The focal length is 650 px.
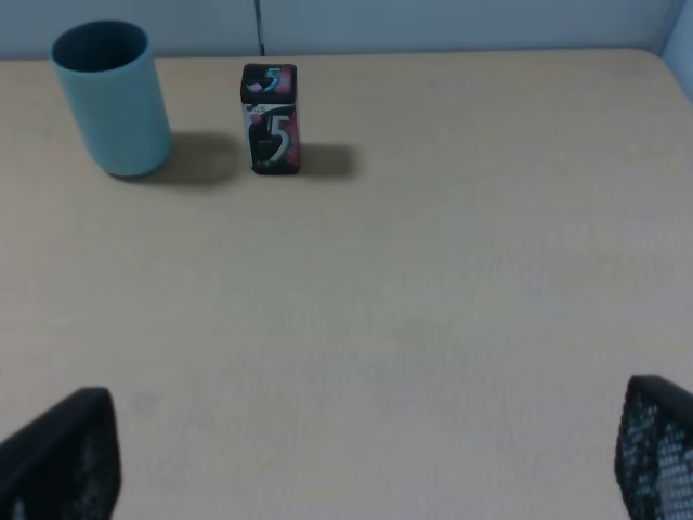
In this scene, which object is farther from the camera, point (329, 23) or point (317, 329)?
point (329, 23)

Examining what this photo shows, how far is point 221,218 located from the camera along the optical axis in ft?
1.71

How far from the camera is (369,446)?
1.300 ft

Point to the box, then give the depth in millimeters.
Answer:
(270, 118), 506 millimeters

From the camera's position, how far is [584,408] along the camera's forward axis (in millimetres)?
409

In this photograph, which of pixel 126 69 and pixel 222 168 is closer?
pixel 126 69

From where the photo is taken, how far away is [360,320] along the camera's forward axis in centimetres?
45.5

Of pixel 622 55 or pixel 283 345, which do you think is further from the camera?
pixel 622 55

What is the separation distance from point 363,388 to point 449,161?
23.0cm

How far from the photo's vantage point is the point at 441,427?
0.40 metres

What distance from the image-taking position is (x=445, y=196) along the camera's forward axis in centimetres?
53.1

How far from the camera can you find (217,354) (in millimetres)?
439

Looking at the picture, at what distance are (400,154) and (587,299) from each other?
0.20 metres

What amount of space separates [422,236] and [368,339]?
0.341ft

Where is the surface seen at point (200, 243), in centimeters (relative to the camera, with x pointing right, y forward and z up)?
(-11.0, 50.4, 1.6)

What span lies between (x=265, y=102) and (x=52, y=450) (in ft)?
1.38

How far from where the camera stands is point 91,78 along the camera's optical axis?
46.4 cm

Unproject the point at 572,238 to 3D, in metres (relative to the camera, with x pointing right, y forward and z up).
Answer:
(0.174, 0.500, 0.019)
